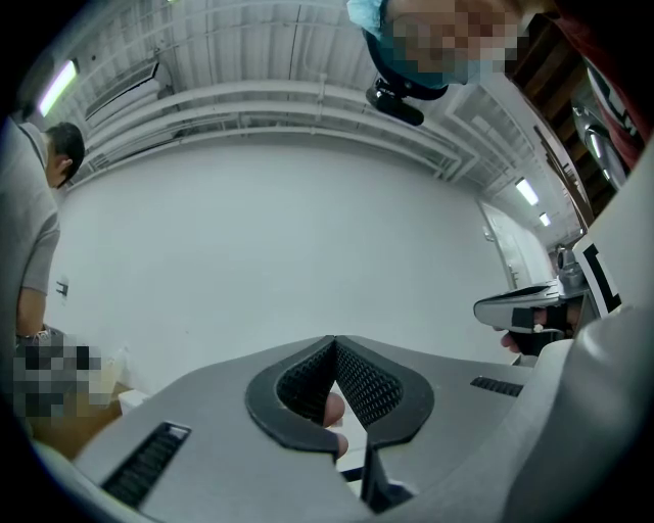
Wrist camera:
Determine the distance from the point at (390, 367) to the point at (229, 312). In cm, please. Measured point to point, the point at (390, 367) and the point at (229, 312) are 73.4 cm apart.
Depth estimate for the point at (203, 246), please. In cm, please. The camera is separated from the point at (203, 246) by 68.1 cm.
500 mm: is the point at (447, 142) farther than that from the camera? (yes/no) yes
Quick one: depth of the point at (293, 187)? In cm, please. The point at (293, 187) appears at a camera distance of 94.1 cm.
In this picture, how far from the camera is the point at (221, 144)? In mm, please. The estimated depth of the point at (221, 144) from the camera is 1021 mm.
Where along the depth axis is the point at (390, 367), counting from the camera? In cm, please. The point at (390, 367) sits 6.6 cm from the camera.
